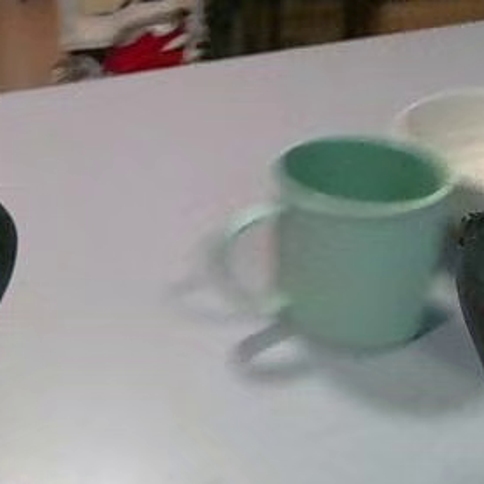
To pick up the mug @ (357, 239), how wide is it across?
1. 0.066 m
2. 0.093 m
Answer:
2
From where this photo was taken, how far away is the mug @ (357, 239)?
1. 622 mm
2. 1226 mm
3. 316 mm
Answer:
3
